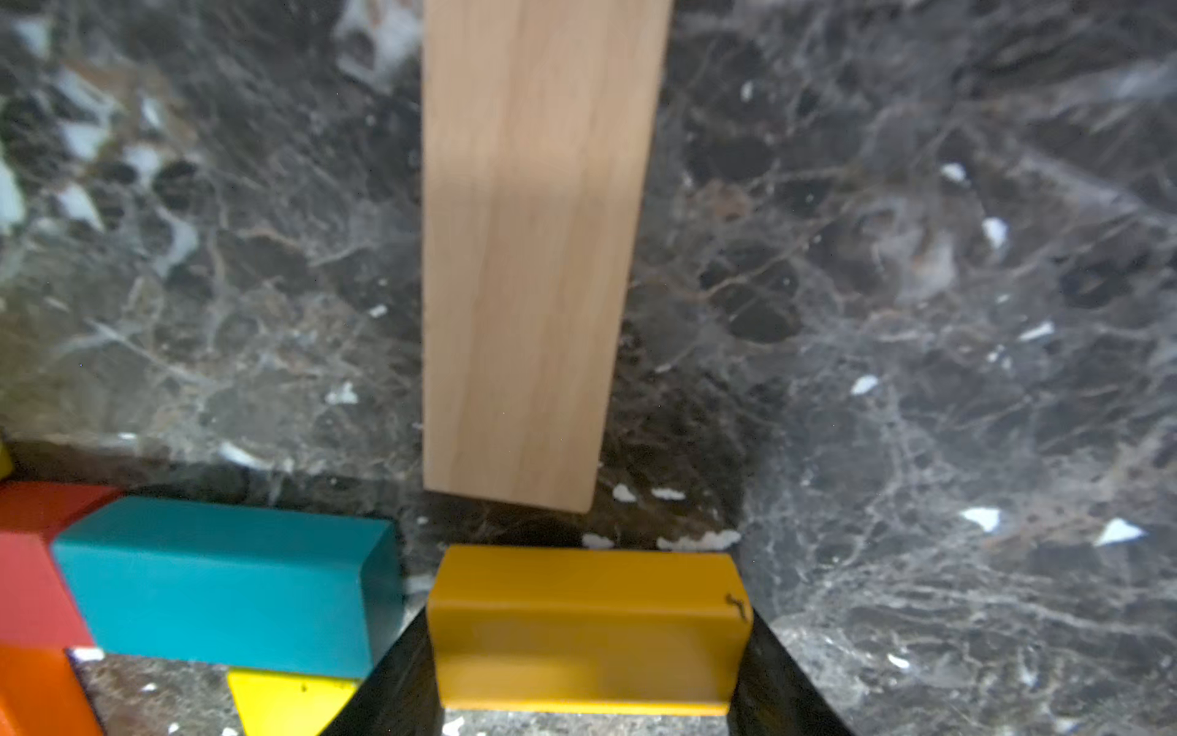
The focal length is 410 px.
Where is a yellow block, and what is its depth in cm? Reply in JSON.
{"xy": [558, 630], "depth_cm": 7.7}
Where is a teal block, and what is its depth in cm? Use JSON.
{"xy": [263, 589], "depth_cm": 8.0}
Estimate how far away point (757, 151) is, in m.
0.07
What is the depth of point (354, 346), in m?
0.08
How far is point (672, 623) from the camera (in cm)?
7.6
